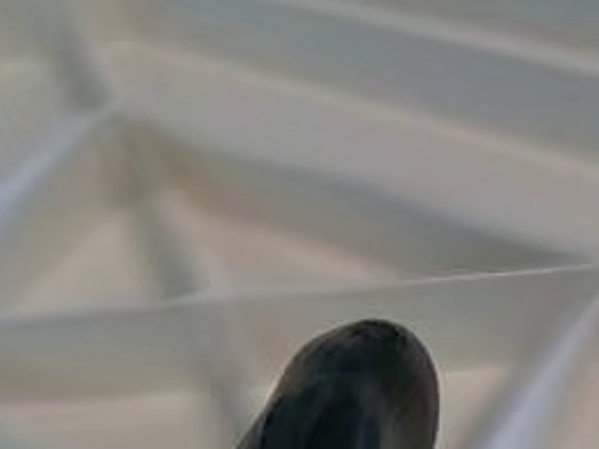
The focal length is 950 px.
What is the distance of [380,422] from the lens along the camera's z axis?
0.252ft

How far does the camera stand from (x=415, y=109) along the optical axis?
0.867ft

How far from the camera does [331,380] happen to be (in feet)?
0.258

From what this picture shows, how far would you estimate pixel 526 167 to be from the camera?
0.242 meters

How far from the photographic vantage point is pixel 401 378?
0.085 meters

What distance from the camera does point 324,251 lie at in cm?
24.0
